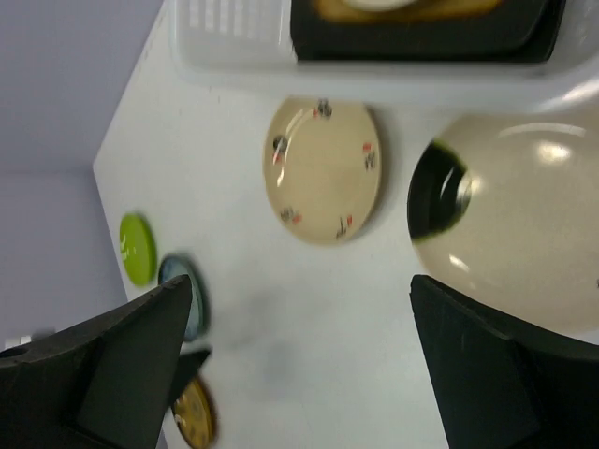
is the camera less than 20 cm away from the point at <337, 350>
no
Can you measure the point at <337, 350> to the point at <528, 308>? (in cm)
19.1 cm
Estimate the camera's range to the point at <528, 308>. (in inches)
9.2 in
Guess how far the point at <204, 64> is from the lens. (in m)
0.322 m
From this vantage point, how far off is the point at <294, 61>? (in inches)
14.1 in
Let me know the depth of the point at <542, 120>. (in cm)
21.7 cm
